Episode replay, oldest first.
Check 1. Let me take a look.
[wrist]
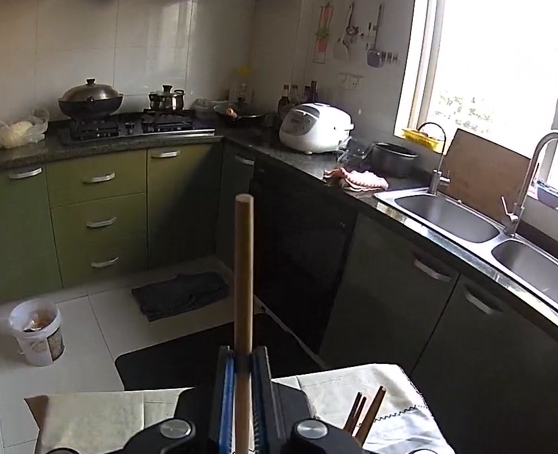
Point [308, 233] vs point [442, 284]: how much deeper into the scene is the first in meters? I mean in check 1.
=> ~0.44 meters
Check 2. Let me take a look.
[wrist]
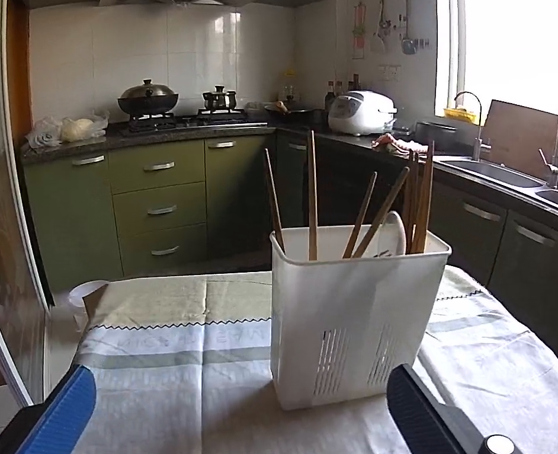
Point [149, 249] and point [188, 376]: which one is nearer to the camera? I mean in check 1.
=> point [188, 376]
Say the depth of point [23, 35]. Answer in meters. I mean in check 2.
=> ~1.45 meters
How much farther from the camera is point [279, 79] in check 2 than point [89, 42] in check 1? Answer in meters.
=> 0.78 meters
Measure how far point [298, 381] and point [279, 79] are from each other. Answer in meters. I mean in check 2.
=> ~2.40 meters
